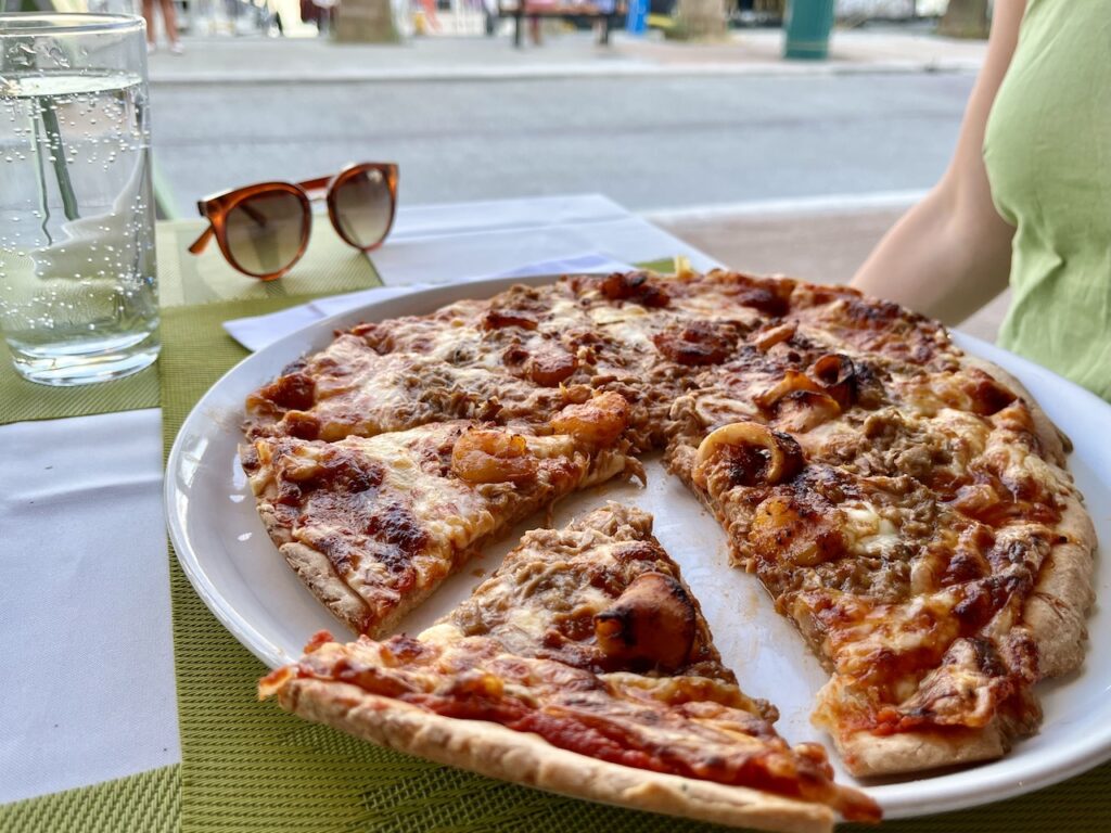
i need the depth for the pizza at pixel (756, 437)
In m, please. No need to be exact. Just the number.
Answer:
0.58
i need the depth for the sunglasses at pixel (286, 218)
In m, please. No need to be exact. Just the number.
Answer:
0.80
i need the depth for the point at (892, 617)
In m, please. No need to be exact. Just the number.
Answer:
0.51
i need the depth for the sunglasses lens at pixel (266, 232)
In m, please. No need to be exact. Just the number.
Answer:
0.79
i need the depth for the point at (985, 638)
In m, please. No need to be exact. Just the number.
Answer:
0.50
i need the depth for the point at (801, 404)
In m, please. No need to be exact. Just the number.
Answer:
0.61
